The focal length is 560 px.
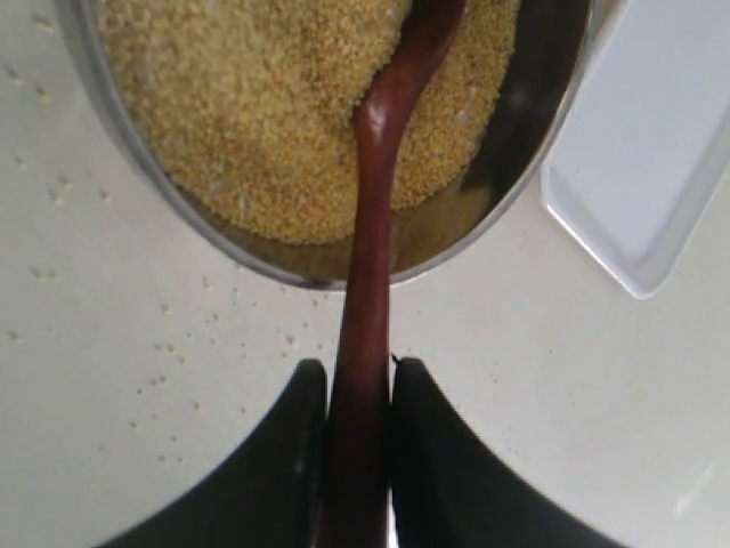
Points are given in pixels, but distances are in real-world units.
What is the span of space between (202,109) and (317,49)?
39mm

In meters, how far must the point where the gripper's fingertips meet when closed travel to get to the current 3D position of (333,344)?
0.115

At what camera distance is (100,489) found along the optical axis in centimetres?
19.1

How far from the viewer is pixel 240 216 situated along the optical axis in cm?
13.7

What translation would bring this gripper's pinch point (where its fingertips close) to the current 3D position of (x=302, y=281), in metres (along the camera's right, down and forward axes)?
(-0.013, -0.025, 0.009)

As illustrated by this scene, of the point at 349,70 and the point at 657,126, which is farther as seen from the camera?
the point at 657,126

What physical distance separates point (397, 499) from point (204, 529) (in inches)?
1.84

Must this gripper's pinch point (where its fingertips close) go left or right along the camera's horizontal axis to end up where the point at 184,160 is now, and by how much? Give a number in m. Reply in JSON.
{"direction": "left", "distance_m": 0.038}

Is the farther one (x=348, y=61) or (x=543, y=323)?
(x=543, y=323)

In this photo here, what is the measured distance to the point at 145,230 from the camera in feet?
0.562

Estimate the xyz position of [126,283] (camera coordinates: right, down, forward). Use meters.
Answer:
(-0.072, 0.010, 0.173)

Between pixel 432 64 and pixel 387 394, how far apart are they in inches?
3.65

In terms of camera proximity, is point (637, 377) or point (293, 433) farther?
point (637, 377)

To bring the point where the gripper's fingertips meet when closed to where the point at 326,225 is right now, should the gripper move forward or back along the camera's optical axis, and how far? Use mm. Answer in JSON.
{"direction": "forward", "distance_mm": 33}

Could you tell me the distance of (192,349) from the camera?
0.639ft

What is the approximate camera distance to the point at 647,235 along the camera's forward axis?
37.5 centimetres

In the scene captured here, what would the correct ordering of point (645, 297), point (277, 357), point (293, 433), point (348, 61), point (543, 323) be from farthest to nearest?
point (645, 297) > point (543, 323) > point (277, 357) > point (348, 61) > point (293, 433)

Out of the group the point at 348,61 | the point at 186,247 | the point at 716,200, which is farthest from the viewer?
the point at 716,200

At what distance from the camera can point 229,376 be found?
208mm

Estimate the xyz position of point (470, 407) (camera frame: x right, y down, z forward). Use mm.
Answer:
(60, 87, 313)

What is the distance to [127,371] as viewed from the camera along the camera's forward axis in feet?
0.600

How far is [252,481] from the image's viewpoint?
0.238ft

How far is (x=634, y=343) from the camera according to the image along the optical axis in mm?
418

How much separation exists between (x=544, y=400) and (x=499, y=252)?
0.436 ft

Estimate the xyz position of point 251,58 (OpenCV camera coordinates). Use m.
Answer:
(-0.025, -0.043, 0.127)

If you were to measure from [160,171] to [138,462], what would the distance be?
0.444 feet

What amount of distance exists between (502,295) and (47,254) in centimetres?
21.5
